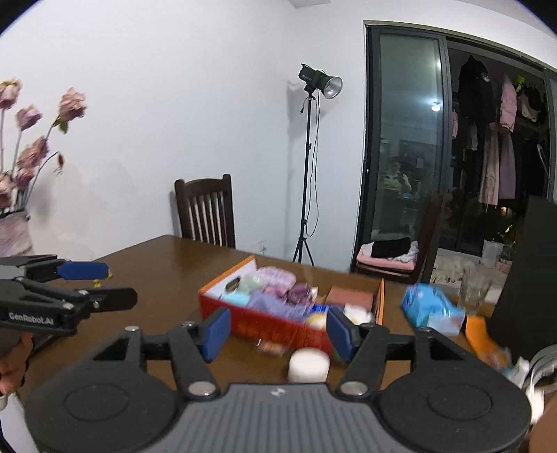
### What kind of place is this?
It's an indoor room with pale walls, a table with chairs around it, and a wardrobe of hanging clothes.

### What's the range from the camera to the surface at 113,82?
Roughly 0.602 m

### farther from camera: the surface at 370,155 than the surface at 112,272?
Yes

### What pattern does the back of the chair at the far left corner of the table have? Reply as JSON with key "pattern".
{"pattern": "vertical slats"}

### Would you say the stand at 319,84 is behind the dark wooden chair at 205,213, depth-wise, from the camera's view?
Yes

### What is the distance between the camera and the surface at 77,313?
Roughly 0.130 m

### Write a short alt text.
A robot gripper reaches toward a table holding a divided box of assorted items, with a lamp on a stand behind it.

